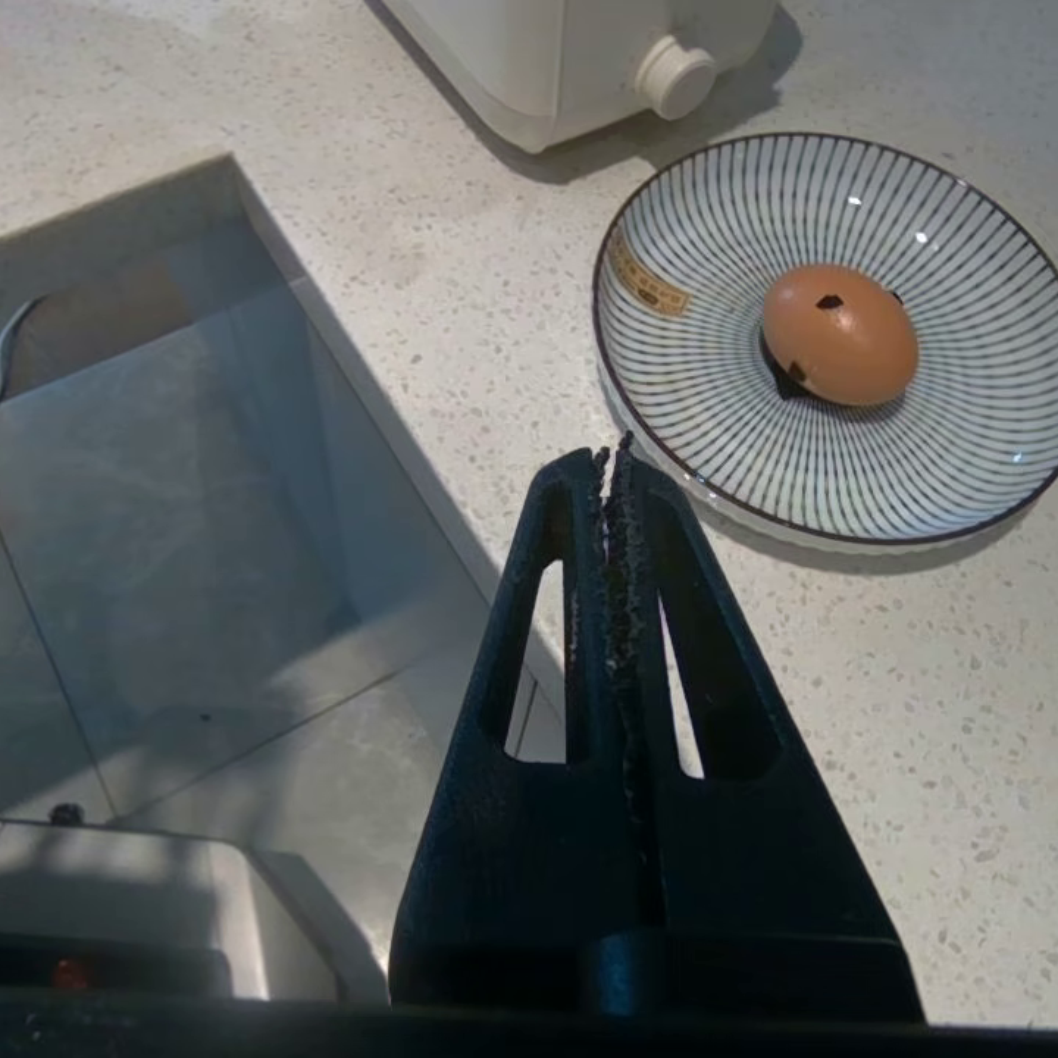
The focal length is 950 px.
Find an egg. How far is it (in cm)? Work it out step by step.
Pixel: (841, 340)
Edge pixels: (770, 289), (909, 379)
Apparent size = √((909 − 770)² + (379 − 289)²) = 166 px
Real size ≈ 5.7 cm
Distance from the camera = focal length × real size / apparent size = 950 × 5.7 / 166 = 32.6 cm
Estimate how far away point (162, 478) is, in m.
1.25
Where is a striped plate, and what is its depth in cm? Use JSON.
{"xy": [907, 472], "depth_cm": 34.1}
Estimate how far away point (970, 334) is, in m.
0.37
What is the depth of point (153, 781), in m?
1.09
